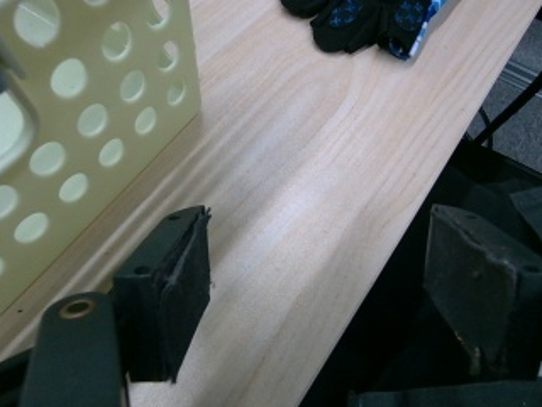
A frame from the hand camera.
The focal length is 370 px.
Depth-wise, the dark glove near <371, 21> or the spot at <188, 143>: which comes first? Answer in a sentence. The spot at <188, 143> sits closer.
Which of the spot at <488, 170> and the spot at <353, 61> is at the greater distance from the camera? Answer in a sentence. The spot at <488, 170> is deeper.
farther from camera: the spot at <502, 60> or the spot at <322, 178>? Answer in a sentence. My answer is the spot at <502, 60>.
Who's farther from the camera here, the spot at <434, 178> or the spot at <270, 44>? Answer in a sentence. The more distant is the spot at <270, 44>.
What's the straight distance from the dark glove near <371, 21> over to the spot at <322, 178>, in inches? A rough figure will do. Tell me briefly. 3 inches
